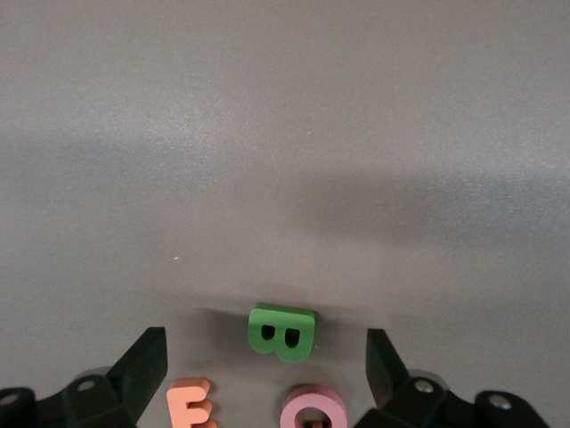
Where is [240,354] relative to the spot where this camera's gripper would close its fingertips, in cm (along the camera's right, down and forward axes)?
(-1.4, 0.7, 1.1)

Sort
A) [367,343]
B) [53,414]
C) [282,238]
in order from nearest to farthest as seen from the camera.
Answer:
[53,414]
[367,343]
[282,238]

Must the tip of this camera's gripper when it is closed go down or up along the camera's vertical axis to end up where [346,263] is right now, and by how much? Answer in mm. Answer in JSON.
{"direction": "up", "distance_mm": 40}

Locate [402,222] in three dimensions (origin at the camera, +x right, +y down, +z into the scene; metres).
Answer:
(0.053, 0.002, 0.160)

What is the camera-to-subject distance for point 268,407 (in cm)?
17.8

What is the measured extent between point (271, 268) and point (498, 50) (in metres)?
0.140

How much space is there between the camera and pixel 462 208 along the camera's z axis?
0.157 meters

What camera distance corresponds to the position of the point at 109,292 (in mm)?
176

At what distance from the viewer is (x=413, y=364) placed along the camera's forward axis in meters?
0.169

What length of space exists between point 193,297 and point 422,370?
119 mm

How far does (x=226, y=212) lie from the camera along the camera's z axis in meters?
0.166

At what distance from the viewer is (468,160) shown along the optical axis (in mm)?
154

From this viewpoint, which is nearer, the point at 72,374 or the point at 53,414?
the point at 53,414

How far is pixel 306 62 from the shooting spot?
154 millimetres

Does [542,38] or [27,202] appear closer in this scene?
[542,38]

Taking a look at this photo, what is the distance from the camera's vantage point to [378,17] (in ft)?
0.490

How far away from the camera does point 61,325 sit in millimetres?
181

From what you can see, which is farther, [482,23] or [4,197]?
[4,197]

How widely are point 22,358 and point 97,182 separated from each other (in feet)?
0.353

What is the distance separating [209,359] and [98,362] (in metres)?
0.061

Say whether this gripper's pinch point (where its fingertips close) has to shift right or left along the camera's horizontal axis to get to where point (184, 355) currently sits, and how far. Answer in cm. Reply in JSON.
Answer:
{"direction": "left", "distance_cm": 4.3}

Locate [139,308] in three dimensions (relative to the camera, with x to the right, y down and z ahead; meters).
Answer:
(-0.076, 0.047, 0.176)

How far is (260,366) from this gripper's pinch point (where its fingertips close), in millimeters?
18

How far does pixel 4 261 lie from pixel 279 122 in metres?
0.160

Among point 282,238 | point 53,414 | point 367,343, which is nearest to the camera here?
point 53,414

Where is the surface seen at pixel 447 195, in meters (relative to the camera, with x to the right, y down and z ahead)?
(0.073, -0.010, 0.157)
